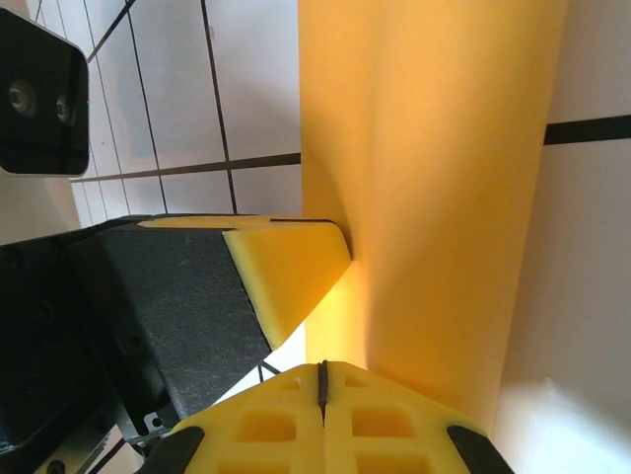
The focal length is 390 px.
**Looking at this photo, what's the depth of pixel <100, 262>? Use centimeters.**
Pixel <100, 262> sits about 10.4 cm away.

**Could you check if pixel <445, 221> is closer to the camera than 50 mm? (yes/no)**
no

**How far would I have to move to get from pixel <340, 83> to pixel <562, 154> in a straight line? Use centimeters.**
It's about 6.3 cm.

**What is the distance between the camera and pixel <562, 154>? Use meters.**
Maybe 0.075 m.

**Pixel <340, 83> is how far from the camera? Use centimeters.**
It's about 11.3 cm away.

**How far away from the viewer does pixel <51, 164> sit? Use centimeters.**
11.7 cm or so.

